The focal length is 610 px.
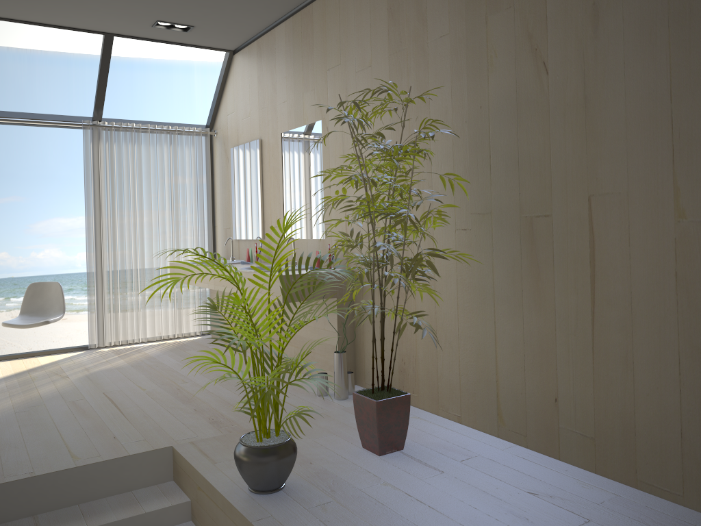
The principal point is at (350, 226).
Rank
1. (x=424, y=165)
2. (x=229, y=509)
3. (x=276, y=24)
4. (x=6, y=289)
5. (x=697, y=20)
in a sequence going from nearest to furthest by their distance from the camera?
(x=697, y=20) → (x=229, y=509) → (x=424, y=165) → (x=276, y=24) → (x=6, y=289)

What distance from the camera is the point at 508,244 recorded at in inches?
115

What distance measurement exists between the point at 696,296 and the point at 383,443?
4.81 ft

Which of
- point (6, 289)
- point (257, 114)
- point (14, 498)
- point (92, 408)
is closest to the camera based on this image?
point (14, 498)

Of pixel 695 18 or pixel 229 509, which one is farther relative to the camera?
pixel 229 509

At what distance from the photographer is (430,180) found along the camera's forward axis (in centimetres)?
339

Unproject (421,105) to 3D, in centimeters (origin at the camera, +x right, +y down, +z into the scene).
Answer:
(40, -69, 344)

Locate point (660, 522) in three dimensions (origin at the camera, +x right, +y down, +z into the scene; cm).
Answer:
(109, 103, 212)

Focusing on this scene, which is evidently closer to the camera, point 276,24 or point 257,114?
point 276,24

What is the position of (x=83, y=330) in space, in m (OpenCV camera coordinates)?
(-6.55, 2.55, 14.89)

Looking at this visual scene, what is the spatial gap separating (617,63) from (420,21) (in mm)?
1313

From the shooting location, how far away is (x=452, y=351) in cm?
327

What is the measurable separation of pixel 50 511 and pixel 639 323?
2.65 meters

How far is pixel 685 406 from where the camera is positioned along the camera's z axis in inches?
87.4

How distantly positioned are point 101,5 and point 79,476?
3.31 m

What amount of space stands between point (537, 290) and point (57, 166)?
1444 centimetres

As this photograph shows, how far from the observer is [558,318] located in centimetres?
268

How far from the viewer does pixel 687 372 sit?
2.21 m

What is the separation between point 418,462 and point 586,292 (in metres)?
1.05

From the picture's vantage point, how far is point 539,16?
2733 mm

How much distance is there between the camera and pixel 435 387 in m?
3.40

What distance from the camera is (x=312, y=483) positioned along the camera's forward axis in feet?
8.27
